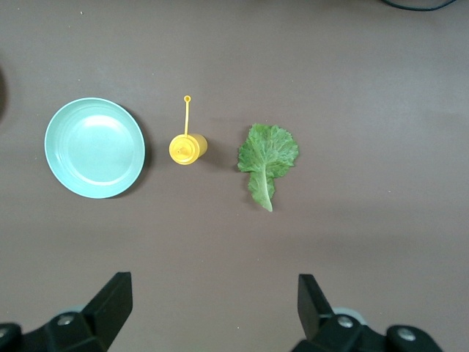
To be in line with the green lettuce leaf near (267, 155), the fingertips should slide 3.0 inches to the right.
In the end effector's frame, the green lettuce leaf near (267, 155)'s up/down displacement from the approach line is 2.2 inches up.
